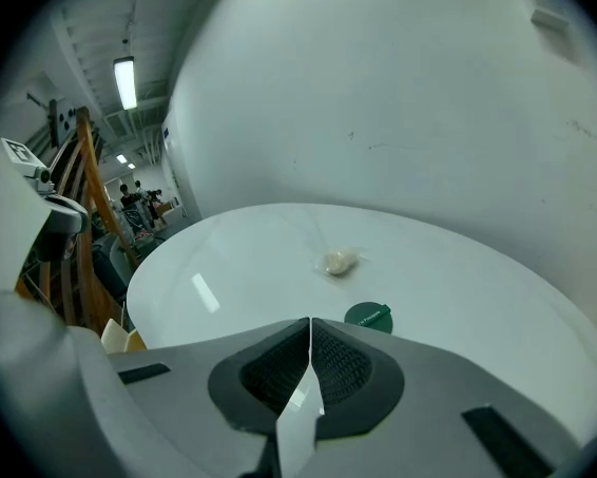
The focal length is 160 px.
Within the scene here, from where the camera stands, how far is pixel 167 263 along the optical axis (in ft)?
1.21

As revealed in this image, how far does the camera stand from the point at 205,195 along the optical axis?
1.73 meters

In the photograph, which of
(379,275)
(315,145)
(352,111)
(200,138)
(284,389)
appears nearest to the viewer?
(284,389)

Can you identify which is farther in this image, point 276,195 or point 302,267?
point 276,195

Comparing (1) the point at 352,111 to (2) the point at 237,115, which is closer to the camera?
(1) the point at 352,111

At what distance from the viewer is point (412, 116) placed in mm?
262

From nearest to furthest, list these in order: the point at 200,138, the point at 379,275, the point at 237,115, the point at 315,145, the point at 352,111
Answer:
the point at 379,275 → the point at 352,111 → the point at 315,145 → the point at 237,115 → the point at 200,138

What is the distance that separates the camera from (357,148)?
401mm

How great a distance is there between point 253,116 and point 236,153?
293 mm

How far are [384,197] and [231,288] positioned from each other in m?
0.44

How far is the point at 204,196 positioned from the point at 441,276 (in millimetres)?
2188

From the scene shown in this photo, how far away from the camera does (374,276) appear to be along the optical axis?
23.4 centimetres

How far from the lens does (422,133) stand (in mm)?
266

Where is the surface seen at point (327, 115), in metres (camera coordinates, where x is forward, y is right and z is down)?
(0.414, 0.082, -0.380)

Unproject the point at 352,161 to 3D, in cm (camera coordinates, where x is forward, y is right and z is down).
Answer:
(43.0, 15.8, -23.0)

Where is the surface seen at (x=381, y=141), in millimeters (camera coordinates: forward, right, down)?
(346, 211, -255)

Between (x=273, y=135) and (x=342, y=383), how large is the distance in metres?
0.76

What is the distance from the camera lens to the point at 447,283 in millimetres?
186

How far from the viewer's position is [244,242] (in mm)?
399

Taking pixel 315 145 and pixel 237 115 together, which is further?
pixel 237 115

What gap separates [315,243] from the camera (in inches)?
13.53

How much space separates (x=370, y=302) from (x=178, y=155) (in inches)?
118.62

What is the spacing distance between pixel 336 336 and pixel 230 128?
112.1cm
